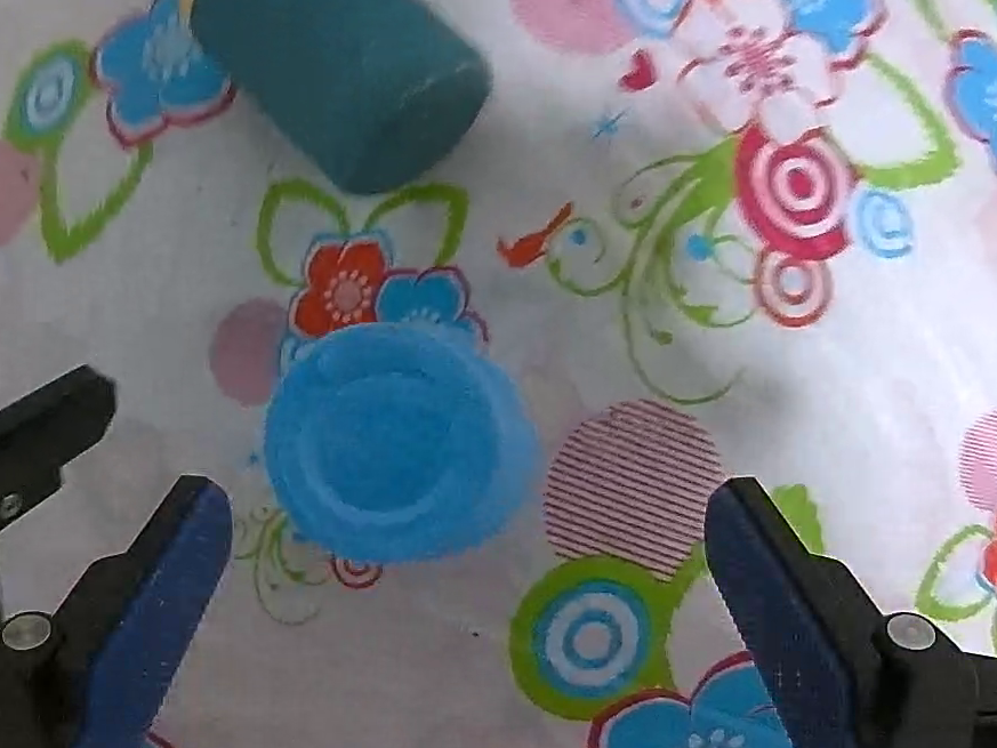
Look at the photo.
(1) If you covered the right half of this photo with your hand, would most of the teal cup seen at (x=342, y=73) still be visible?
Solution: yes
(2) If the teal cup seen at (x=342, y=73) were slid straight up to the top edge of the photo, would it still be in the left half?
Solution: yes
